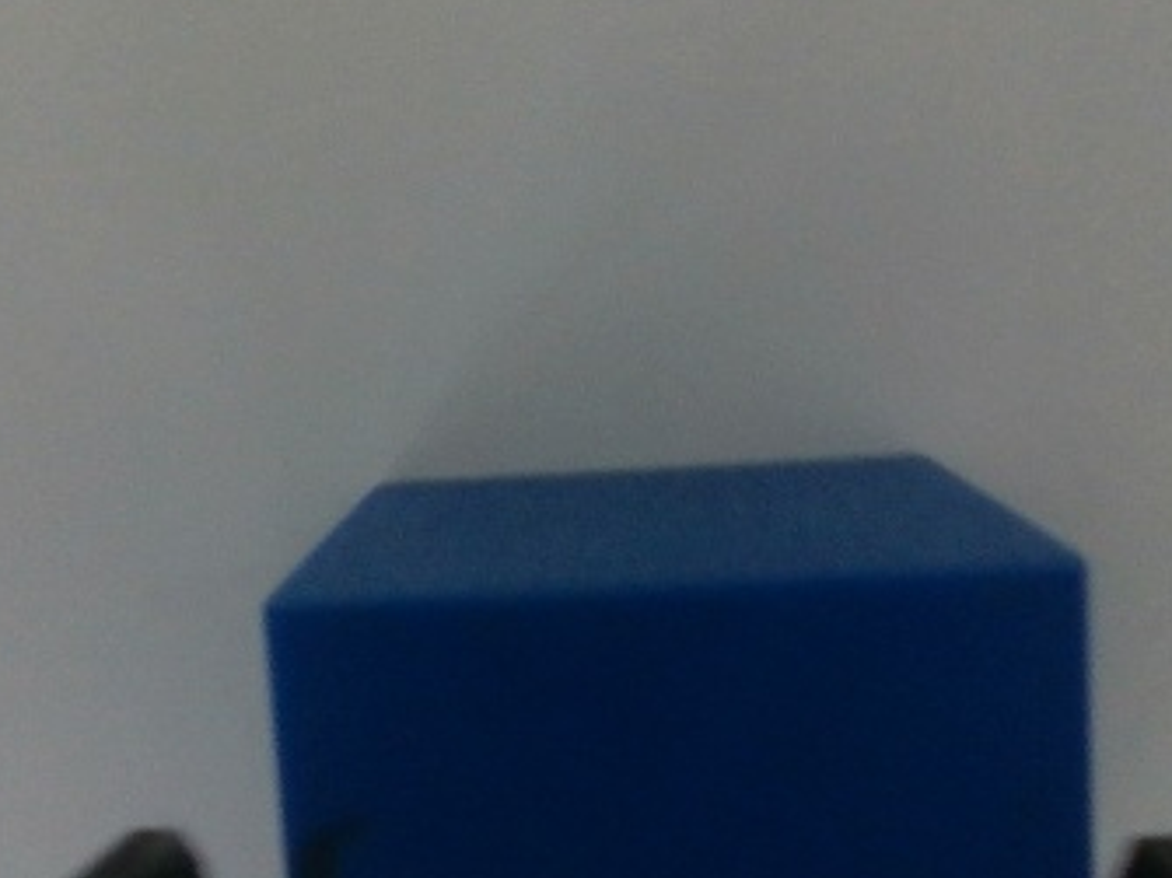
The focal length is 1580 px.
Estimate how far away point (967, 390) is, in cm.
15.8
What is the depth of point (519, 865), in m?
0.109
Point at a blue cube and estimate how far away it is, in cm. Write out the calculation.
Location: (680, 802)
Endpoints: (280, 816), (1088, 804)
Apparent size = sqrt((1088 - 280)^2 + (816 - 804)^2) = 808 px
Physical size: about 5.7 cm
Depth = focal length * physical size / apparent size = 1580 * 5.7 / 808 = 11.1 cm
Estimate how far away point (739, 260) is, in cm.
15.7
